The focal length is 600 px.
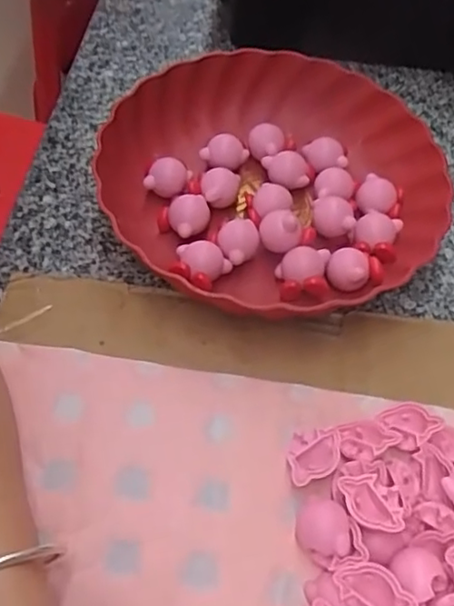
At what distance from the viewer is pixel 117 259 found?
0.422 meters

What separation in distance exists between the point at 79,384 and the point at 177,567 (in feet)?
0.390

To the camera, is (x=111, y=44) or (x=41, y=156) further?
(x=111, y=44)

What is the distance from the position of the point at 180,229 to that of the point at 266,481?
0.173 meters

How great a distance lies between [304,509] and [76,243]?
23.4cm

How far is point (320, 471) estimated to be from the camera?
34.0cm

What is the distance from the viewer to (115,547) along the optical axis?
1.036 ft

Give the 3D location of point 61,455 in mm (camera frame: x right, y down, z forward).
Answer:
(-94, 86, 343)

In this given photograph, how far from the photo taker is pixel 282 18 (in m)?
0.523

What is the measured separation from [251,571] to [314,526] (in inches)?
1.57

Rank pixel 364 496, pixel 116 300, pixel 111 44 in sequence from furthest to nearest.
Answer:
pixel 111 44, pixel 116 300, pixel 364 496

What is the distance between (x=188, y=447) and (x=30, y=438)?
90 millimetres

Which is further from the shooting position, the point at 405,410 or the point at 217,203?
the point at 217,203

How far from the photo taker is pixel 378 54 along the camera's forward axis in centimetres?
55.1

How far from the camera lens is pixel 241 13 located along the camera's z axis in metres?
0.531

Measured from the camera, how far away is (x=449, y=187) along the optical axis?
41.5 centimetres

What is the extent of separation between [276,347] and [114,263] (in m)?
0.127

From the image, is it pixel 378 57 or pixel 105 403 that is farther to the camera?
pixel 378 57

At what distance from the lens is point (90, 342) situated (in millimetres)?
381

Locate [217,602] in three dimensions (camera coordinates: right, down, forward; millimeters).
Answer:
(-5, 151, 309)

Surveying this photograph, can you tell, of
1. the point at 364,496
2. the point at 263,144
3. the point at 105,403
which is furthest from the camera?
the point at 263,144

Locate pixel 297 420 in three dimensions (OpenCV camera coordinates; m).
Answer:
(0.041, 0.069, 0.360)

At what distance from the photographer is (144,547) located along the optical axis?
31.8 centimetres
